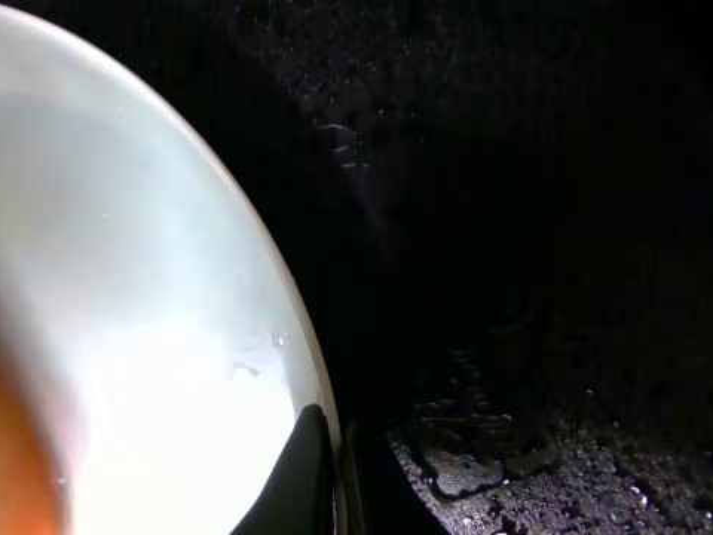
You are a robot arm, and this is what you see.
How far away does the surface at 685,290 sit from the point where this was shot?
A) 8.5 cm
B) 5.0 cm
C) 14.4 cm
A)
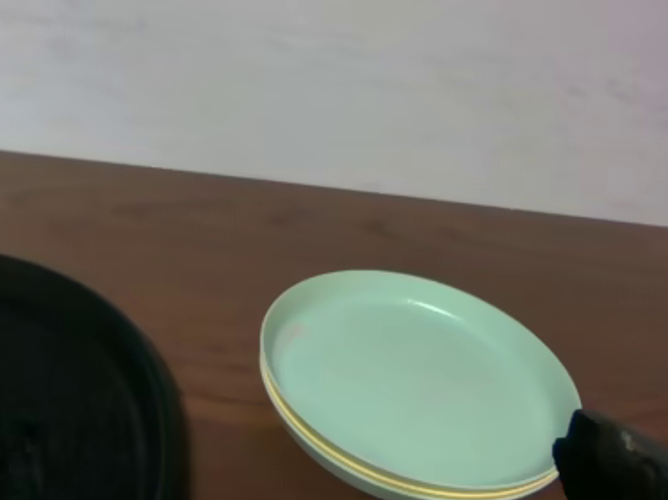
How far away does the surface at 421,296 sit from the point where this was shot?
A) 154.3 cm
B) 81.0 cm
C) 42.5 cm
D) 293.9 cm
C)
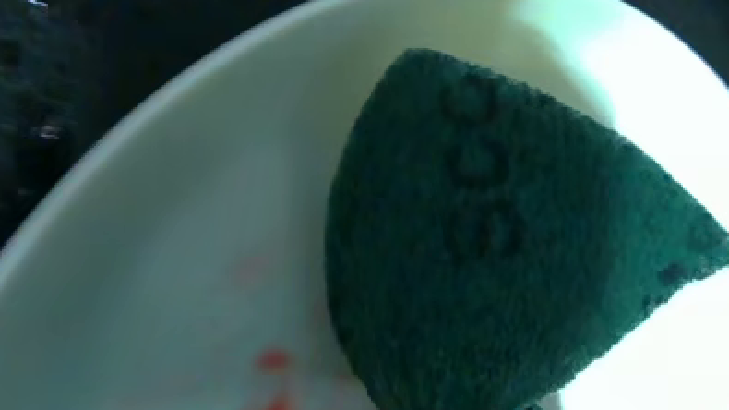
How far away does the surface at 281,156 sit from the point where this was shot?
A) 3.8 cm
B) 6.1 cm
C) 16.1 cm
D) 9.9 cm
D)
